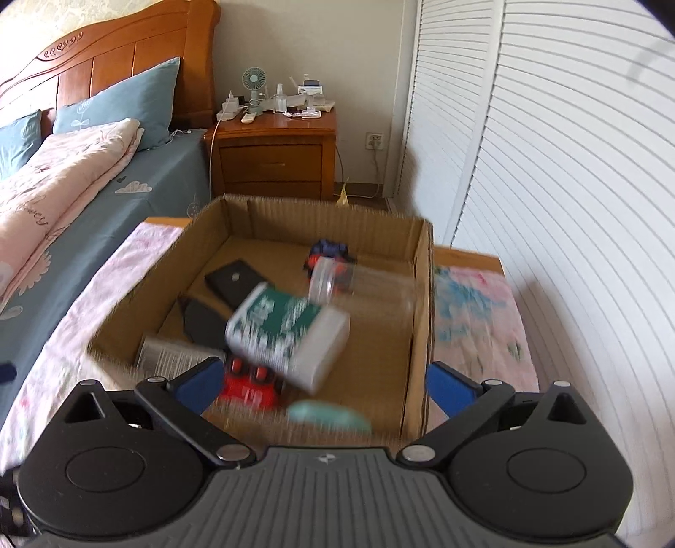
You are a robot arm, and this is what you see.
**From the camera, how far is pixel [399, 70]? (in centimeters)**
Estimated at 111.1 cm.

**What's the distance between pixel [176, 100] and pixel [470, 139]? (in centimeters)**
I'd say 110.6 cm.

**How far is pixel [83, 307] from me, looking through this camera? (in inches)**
12.7 in, roughly.

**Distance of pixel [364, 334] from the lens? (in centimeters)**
About 28.9 cm from the camera.

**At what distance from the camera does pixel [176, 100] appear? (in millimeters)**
It's 1009 mm away.

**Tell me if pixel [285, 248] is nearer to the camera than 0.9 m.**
yes

